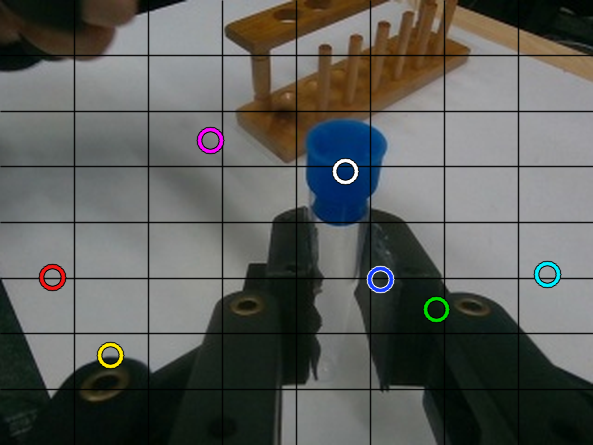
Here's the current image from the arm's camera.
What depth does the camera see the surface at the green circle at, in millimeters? 71 mm
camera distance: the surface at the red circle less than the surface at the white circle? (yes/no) No
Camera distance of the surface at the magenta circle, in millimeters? 332 mm
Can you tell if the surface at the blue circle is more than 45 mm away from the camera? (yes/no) Yes
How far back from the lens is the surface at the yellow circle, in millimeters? 214 mm
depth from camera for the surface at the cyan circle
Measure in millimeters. 245 mm
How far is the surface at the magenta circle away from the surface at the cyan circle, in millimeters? 261 mm
